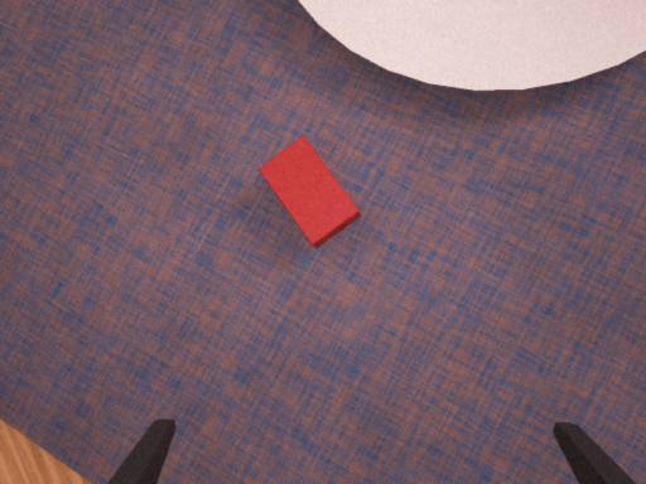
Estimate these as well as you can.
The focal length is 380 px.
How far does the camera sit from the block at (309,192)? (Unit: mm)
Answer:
170 millimetres
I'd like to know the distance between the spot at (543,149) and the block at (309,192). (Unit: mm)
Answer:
109 millimetres
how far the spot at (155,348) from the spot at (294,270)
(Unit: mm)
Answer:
81 millimetres
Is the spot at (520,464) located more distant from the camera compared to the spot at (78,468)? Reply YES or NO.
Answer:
NO
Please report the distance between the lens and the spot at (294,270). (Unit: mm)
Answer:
185 millimetres
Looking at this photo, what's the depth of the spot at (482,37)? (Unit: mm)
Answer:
171 millimetres
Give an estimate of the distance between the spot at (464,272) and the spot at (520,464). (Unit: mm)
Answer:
85 millimetres
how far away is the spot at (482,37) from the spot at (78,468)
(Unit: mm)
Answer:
284 millimetres
